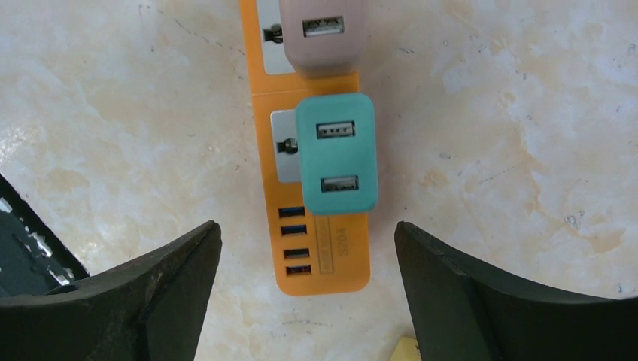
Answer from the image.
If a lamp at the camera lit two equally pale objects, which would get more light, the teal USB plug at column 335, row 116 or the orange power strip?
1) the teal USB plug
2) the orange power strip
1) the teal USB plug
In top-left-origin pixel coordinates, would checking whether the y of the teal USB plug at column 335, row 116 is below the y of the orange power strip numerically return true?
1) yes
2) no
1) yes
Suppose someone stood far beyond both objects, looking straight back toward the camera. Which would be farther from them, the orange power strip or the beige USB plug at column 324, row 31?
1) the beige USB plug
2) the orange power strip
1) the beige USB plug
